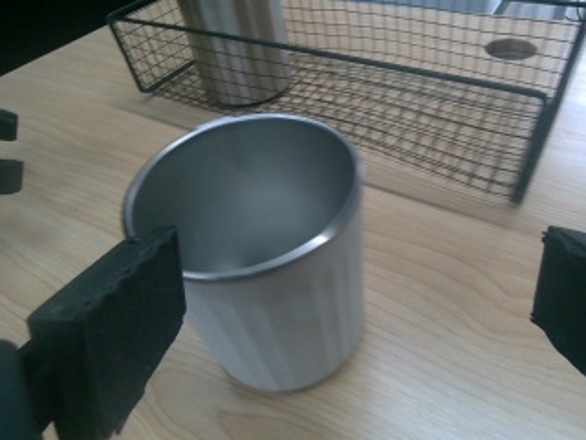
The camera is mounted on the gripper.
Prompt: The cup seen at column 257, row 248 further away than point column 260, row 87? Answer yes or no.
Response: no

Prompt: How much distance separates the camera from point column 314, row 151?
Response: 170 mm

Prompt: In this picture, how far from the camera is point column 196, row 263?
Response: 185 mm

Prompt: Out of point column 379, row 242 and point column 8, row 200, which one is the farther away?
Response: point column 8, row 200

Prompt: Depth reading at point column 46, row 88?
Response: 480 mm

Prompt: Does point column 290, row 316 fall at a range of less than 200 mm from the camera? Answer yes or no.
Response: yes

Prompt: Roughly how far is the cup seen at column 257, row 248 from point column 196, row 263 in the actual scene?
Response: 33 mm

